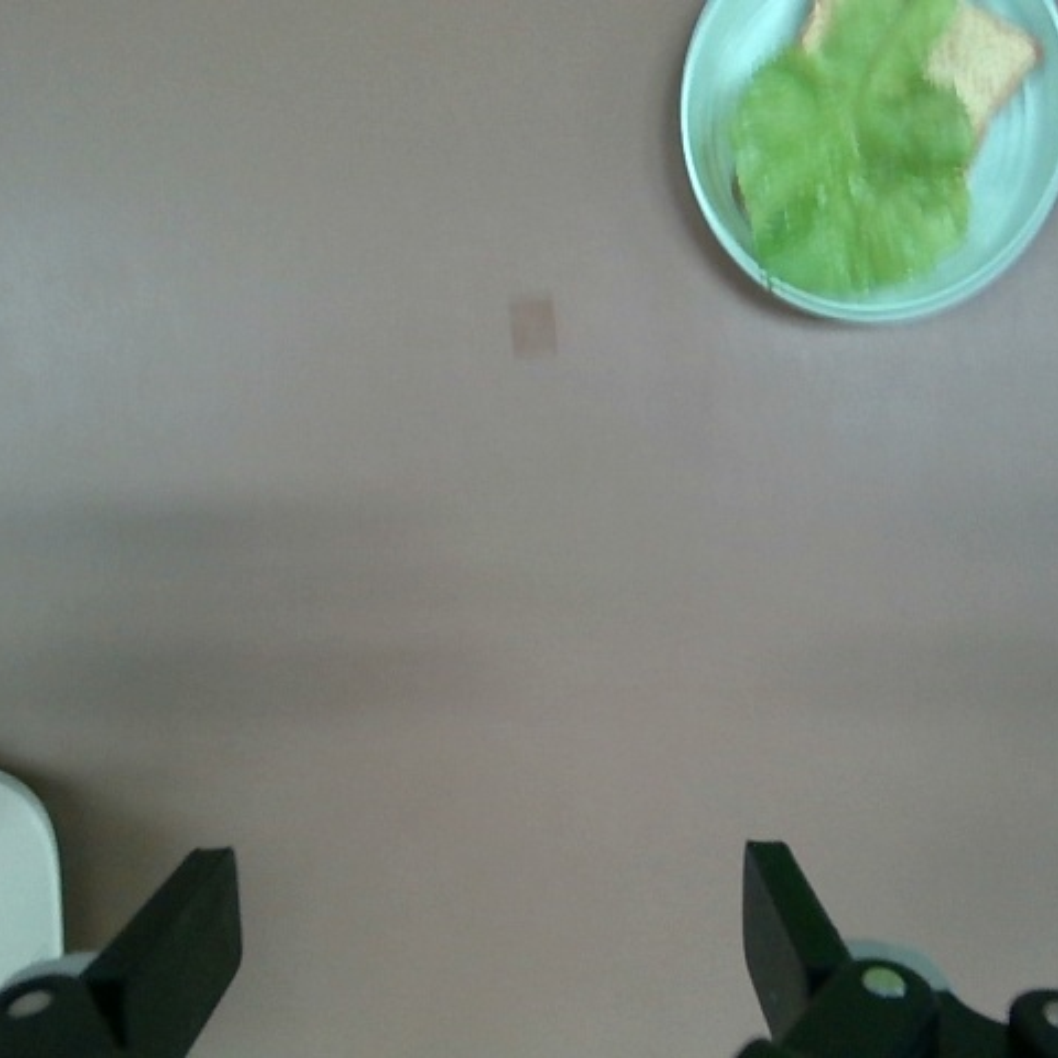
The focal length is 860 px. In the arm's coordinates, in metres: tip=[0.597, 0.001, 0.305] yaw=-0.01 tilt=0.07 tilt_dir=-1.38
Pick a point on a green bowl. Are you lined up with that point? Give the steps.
Green bowl: at (1019, 166)
Spot straight below the gripper: (522, 562)
Error right in the image ≈ 0.258 m
Error up in the image ≈ 0.202 m
Image right, in the arm's axes = (cos(yaw), sin(yaw)) = (cos(-0.01), sin(-0.01)) = (1.000, -0.010)
Image up, in the arm's axes = (-sin(yaw), cos(yaw)) = (0.010, 1.000)
Move = error right × image right + error up × image up = 0.258 × (1.000, -0.010) + 0.202 × (0.010, 1.000) = (0.260, 0.199) m
New position = tip + move = (0.597, 0.001) + (0.260, 0.199) = (0.857, 0.200) m
Length of the move = √(0.260² + 0.199²) = 0.327 m
Lined up (within 0.02 m)? 0.327 ≥ 0.02, so no
